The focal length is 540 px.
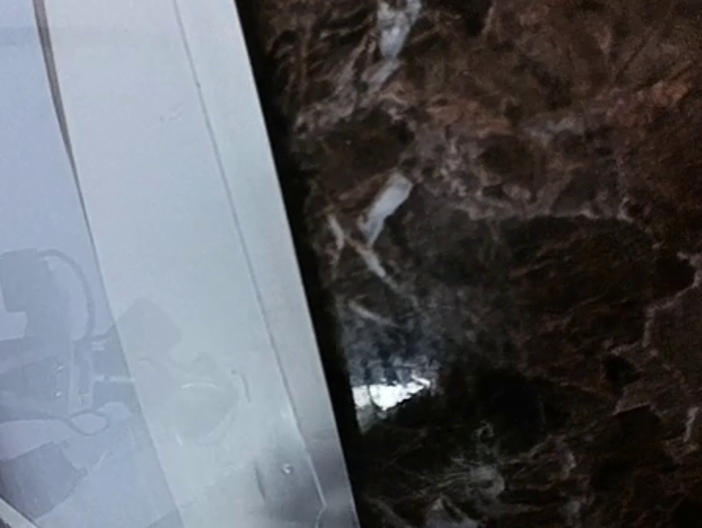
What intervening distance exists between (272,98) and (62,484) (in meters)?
0.175

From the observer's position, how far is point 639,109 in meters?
0.053

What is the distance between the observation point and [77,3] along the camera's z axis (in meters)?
0.095

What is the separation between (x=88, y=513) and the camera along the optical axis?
0.166 meters

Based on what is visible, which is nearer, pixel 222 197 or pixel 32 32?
pixel 222 197

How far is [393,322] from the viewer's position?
78 mm

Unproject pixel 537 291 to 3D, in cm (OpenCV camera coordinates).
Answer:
(2.4, 0.3, 6.5)

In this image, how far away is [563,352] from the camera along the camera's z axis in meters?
0.065

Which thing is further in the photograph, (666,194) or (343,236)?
(343,236)

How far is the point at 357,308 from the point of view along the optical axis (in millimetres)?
81

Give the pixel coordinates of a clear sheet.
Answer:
[13,264]

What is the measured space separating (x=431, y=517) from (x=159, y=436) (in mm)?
69

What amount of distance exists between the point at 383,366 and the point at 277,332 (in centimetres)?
1.9

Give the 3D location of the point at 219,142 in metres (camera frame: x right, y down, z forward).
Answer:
(-0.021, -0.020, 0.084)

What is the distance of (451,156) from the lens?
67 mm

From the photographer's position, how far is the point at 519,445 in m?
0.072

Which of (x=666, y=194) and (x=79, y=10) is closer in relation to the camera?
(x=666, y=194)

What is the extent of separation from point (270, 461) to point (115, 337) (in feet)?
0.161
